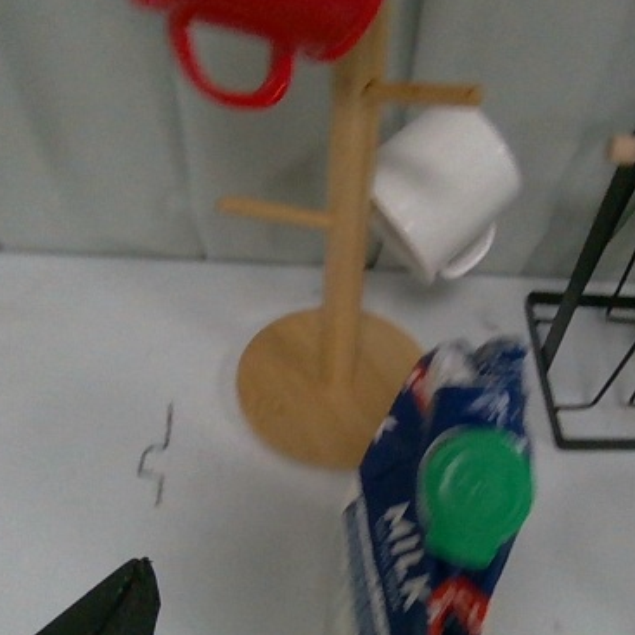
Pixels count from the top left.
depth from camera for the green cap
Approx. 18.2 centimeters
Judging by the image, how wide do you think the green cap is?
Approx. 3.0 centimeters
